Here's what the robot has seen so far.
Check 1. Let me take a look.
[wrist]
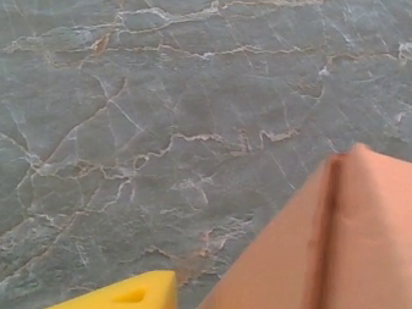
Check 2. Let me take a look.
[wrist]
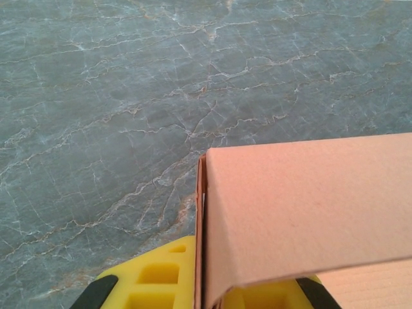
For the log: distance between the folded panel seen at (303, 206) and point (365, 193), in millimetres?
About 17 mm, straight-line.
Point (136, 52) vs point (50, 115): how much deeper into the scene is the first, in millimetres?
Close to 48 mm.
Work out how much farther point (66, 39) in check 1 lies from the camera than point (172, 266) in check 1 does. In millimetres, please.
That's about 24 mm.
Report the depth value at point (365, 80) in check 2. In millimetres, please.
279 mm.
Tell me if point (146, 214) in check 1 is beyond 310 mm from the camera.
No
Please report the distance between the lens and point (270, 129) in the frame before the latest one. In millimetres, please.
That's 185 mm.
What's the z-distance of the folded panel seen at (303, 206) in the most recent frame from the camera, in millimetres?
57 mm or so.
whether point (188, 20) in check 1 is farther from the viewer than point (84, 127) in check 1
Yes
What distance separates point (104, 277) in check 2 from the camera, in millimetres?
It's roughly 63 mm from the lens.
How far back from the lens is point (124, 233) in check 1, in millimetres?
About 152 mm from the camera.
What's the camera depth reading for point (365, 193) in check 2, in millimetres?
Its depth is about 61 mm.
